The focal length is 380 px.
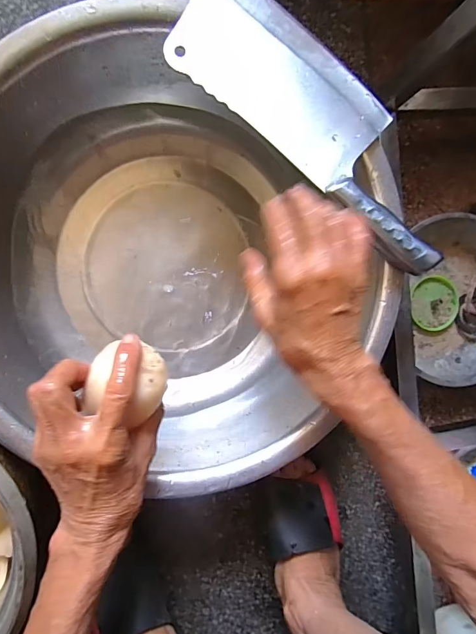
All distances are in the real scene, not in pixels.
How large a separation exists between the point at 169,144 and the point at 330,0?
0.281 m

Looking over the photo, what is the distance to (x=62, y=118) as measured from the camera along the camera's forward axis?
0.366 metres

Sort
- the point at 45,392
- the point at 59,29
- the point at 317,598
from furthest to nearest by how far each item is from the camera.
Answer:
the point at 317,598 > the point at 59,29 > the point at 45,392

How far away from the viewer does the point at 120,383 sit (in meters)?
0.254

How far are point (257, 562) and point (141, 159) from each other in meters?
0.528

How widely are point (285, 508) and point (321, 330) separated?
0.265 m

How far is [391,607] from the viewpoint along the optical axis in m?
0.534

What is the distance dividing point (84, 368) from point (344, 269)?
0.209m

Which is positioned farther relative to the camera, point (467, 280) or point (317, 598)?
point (467, 280)

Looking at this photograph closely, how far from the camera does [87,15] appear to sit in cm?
31.2

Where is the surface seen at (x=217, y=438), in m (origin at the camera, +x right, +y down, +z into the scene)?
(-0.024, 0.130, 0.398)

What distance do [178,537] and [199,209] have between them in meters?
0.406

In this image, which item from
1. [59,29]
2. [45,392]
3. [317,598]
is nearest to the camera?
[45,392]

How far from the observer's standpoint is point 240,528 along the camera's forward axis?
1.584 feet

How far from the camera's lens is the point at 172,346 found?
17.39 inches

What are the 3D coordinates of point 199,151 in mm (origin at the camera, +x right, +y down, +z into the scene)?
(-48, -194, 442)

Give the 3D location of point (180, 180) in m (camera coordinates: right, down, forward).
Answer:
(-0.070, -0.161, 0.441)

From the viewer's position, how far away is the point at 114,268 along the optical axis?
0.427 meters

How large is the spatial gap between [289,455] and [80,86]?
409 millimetres

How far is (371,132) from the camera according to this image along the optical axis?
357mm

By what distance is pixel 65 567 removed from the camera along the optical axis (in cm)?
25.7

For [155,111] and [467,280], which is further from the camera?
[467,280]

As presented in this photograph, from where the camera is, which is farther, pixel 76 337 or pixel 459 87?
pixel 459 87
